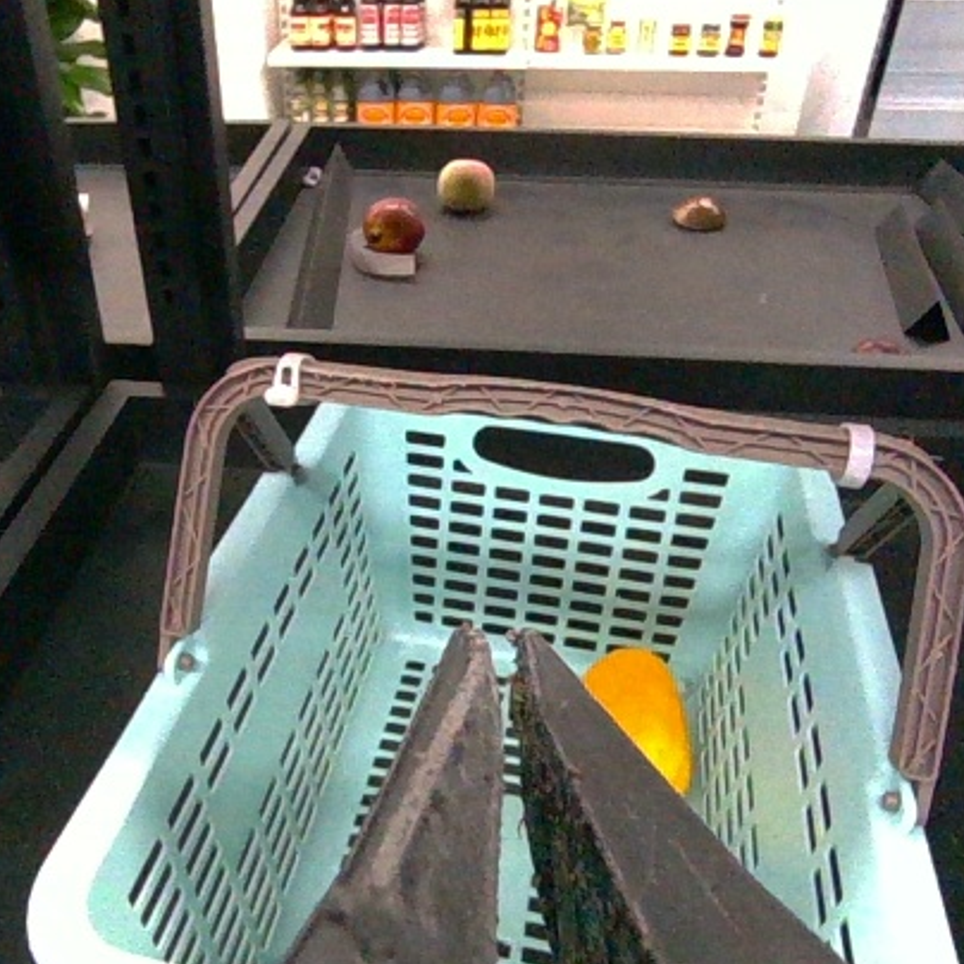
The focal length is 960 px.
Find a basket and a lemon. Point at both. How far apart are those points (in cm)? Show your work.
Basket: pixel (351, 588), depth: about 57.4 cm
Lemon: pixel (645, 709), depth: about 53.1 cm
Gap across the image: about 17.7 cm
Depth gap = 57.4 - 53.1 = 4.3 cm
Total distance = sqrt(gap across the image^2 + depth gap^2) = sqrt(17.7^2 + 4.3^2) = 18.2 cm
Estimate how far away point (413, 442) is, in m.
0.575
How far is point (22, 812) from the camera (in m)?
0.550
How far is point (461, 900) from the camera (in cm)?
6.2
